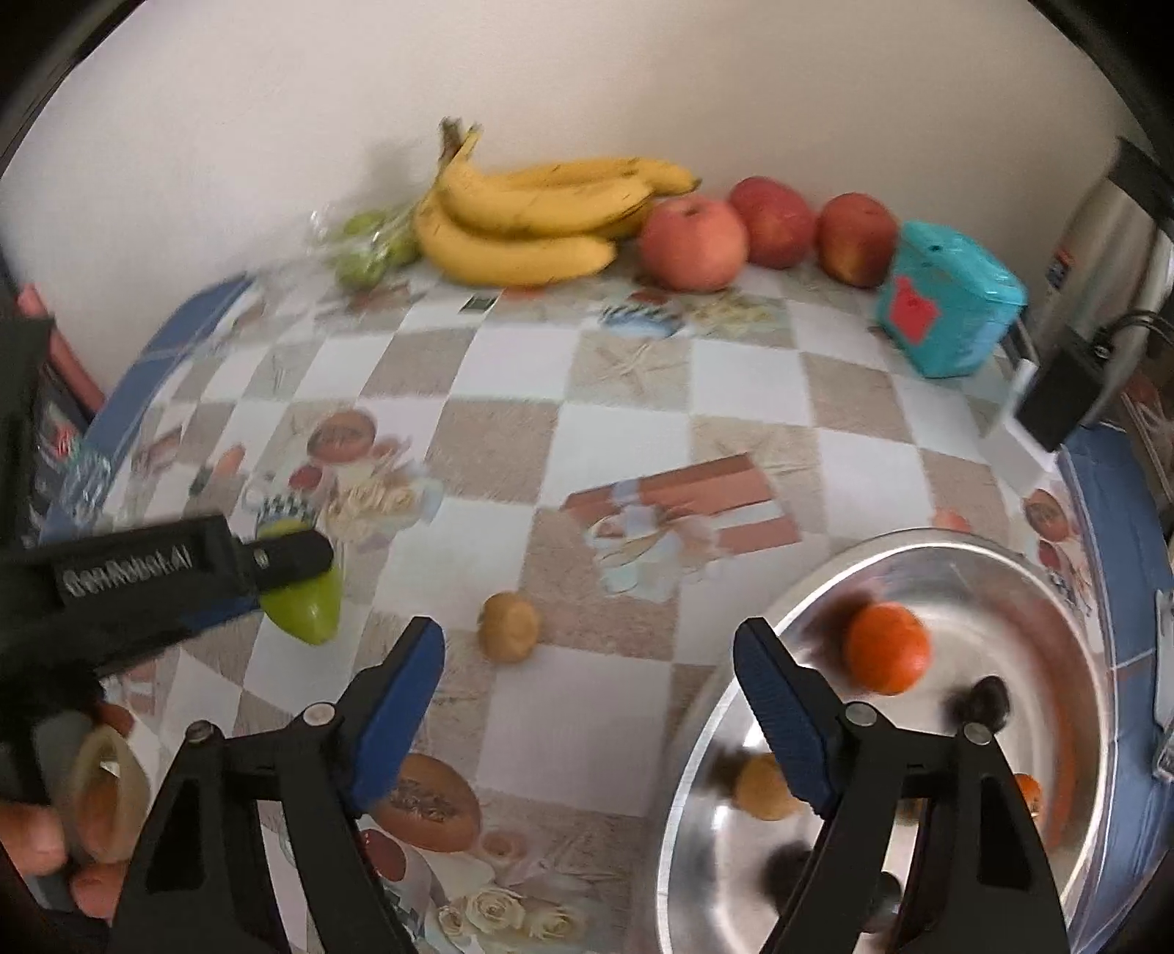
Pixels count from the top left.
Q1. If I pad the canvas so the steel bowl at column 830, row 580 ends up centred, which side needs the extra padding, right or left?
A1. right

Q2. If the steel bowl at column 830, row 580 were nudged away from the picture's centre line, which way would it travel, right or left?
A2. right

